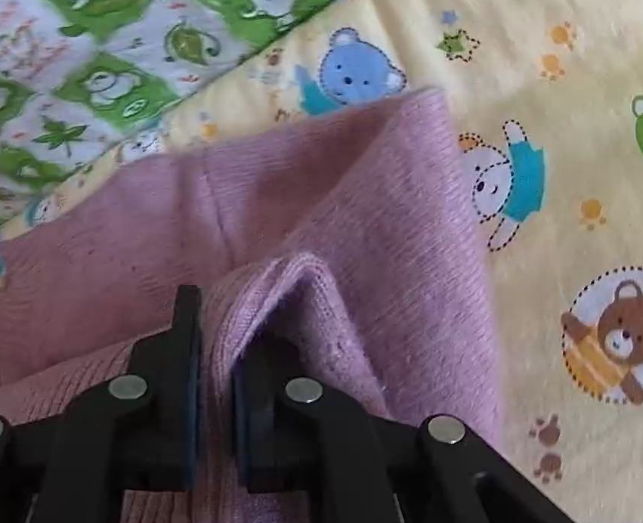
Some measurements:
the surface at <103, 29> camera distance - 13 centimeters
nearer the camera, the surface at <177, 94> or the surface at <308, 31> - the surface at <308, 31>
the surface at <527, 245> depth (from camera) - 11 centimeters
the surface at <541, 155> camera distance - 11 centimeters
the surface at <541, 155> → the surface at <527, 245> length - 2 centimeters
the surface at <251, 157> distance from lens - 14 centimeters
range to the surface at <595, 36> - 10 centimeters
